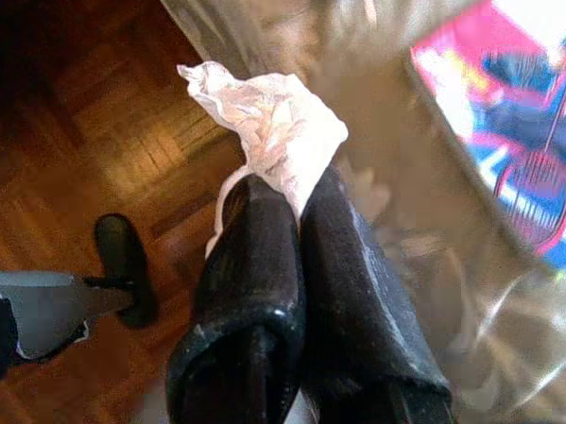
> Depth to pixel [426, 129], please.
Close to 22 centimeters.
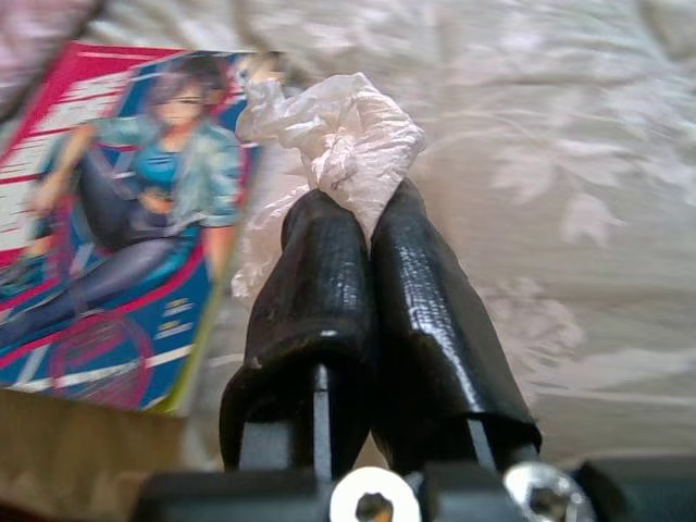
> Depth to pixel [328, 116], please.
Close to 10 centimeters.
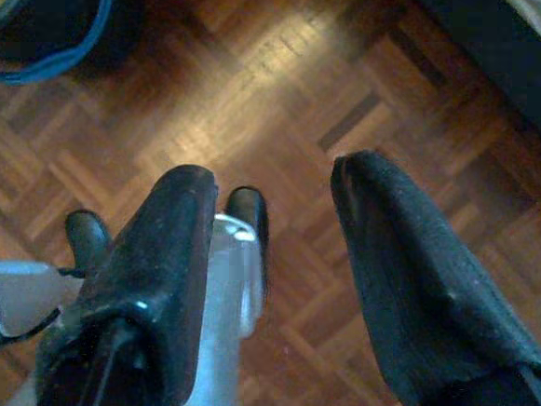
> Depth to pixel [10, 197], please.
Close to 70 centimeters.
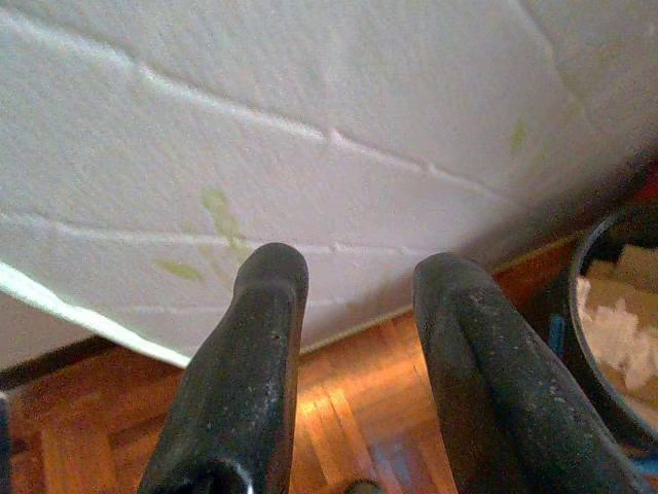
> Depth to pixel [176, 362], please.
Close to 51 centimeters.
